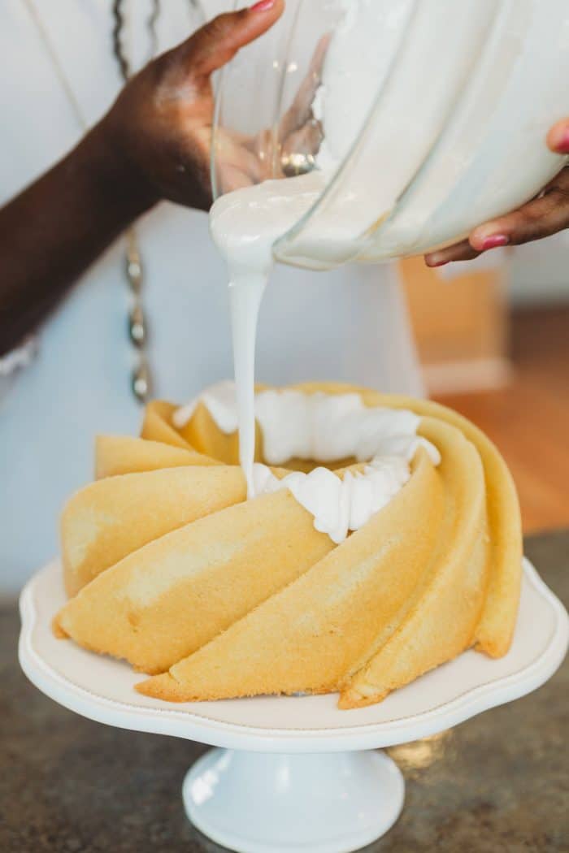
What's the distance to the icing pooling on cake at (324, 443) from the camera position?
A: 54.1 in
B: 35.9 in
B: 35.9 in

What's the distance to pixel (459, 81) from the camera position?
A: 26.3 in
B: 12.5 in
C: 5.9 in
A: 26.3 in

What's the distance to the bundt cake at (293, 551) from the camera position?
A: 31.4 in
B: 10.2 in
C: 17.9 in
A: 31.4 in

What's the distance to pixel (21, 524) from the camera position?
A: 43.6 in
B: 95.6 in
A: 43.6 in

